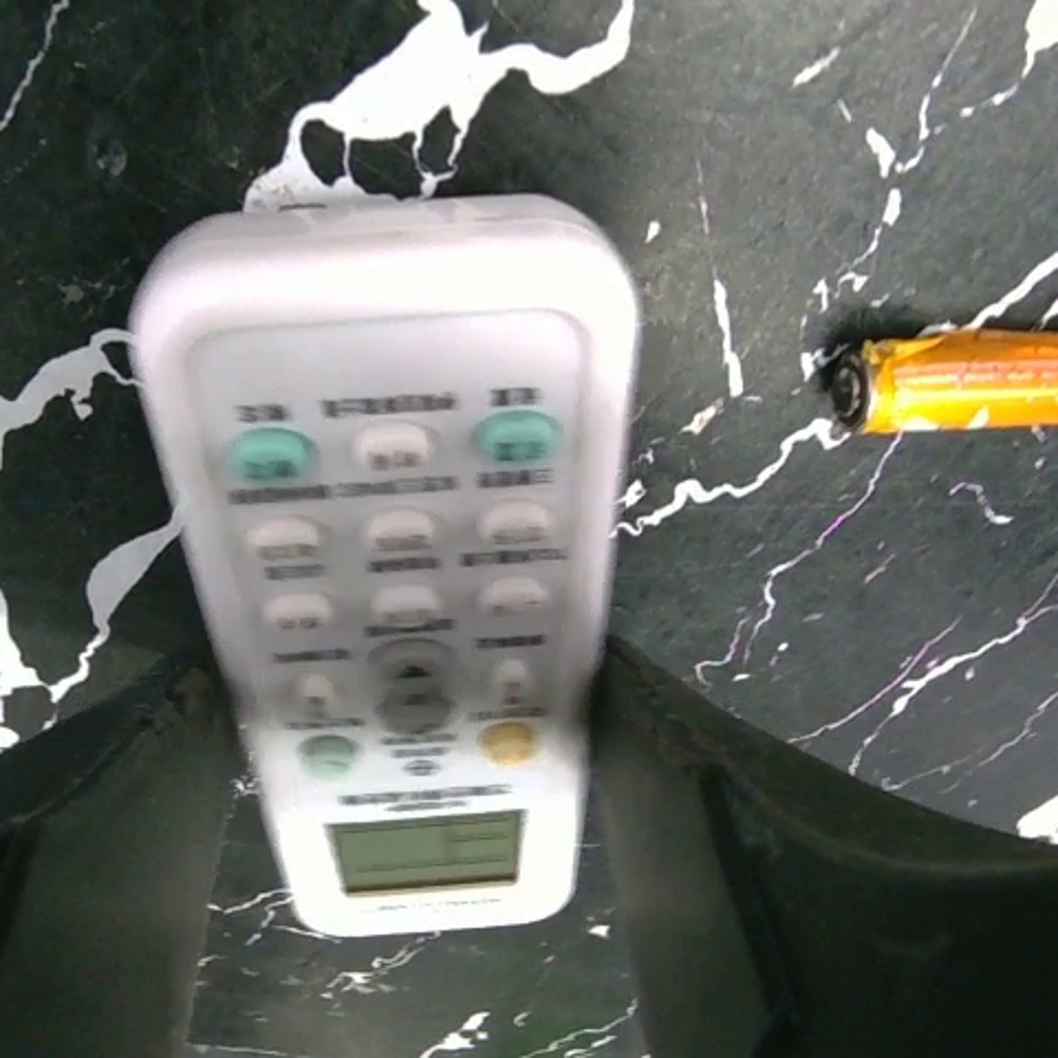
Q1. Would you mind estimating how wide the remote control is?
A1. 4.9 centimeters

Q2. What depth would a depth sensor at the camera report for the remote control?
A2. 9.7 centimeters

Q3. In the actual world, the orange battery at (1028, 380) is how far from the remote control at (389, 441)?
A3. 7.7 centimeters

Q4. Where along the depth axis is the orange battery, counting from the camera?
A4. 11.2 centimeters

